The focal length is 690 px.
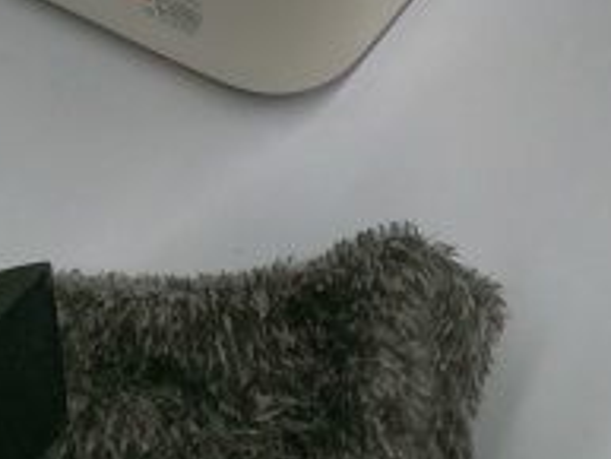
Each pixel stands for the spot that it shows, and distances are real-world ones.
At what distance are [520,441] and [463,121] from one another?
0.334 ft

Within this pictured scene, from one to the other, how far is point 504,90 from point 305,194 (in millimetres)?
79

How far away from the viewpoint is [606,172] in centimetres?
21.2

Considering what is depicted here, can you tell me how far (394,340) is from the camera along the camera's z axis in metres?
0.127

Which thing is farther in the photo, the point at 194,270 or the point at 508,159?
the point at 508,159

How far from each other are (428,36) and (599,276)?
0.102m

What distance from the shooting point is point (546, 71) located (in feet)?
0.768

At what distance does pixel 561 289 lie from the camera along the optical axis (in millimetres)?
191

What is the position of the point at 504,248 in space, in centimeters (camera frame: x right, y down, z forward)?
(5.8, 0.6, 19.7)

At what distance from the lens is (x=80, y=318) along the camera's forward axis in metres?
0.147

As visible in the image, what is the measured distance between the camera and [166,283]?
5.83 inches

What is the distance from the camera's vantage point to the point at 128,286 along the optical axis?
5.89 inches

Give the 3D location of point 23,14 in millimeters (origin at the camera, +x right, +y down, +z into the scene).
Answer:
(-98, -75, 242)

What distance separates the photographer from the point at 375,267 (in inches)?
5.34

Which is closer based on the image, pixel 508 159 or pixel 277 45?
pixel 277 45

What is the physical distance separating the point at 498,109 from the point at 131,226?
0.401 feet

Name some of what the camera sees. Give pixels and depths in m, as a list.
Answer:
- grey cloth (280,447): 0.134 m

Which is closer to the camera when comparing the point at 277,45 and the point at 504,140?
the point at 277,45
